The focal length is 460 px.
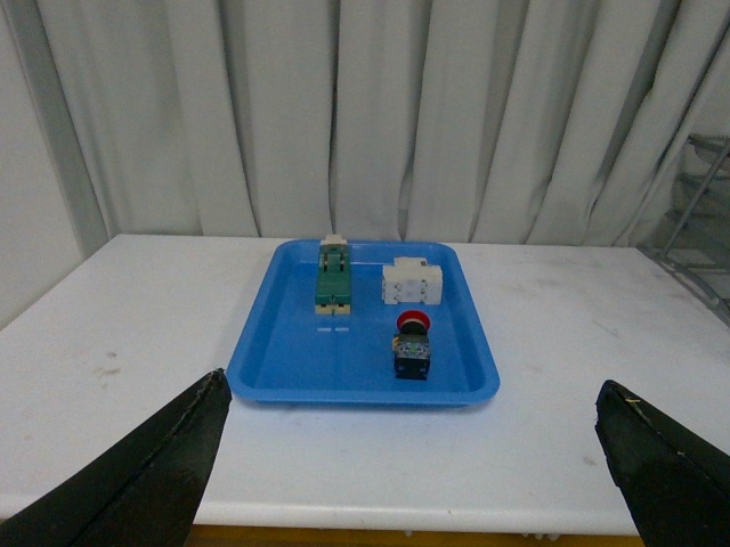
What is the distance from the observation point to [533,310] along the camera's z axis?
59.3cm

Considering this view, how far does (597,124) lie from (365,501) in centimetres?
57.5

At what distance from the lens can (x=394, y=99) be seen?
0.61m

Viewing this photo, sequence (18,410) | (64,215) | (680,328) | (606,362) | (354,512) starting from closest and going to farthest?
(354,512) < (18,410) < (606,362) < (680,328) < (64,215)

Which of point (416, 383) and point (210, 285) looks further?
point (210, 285)

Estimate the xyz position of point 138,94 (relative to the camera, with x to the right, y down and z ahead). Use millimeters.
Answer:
(-311, -257, 622)

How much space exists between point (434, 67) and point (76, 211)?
0.55 meters

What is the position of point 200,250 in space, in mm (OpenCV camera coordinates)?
(-259, -48, 717)

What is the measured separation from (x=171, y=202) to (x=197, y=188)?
0.194 feet

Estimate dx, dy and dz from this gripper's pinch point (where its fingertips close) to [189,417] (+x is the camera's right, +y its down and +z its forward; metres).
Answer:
(-0.040, 0.003, -0.020)

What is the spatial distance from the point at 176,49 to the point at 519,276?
560mm

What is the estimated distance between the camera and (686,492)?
0.07 metres

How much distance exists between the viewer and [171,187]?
0.70 metres

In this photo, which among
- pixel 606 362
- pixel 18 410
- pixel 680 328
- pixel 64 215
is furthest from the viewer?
pixel 64 215

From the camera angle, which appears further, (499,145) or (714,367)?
(499,145)

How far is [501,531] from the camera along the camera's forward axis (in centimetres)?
35.5

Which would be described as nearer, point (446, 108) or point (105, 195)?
point (446, 108)

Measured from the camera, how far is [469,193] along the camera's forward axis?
69.4 centimetres

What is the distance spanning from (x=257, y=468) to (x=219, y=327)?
0.21 meters

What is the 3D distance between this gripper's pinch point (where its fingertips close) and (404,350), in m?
0.37

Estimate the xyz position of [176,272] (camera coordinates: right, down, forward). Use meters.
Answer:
(-0.271, -0.011, 0.654)

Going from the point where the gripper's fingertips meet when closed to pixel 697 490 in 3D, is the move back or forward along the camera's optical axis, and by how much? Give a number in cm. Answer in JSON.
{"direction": "back", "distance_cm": 2.9}

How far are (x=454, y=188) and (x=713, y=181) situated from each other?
0.36 metres

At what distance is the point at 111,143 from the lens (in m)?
0.66

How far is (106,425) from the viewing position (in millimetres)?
418

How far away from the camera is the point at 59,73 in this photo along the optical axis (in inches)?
23.91

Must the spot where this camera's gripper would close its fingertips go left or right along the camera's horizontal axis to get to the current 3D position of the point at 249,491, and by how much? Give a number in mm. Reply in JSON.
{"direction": "left", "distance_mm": 101}
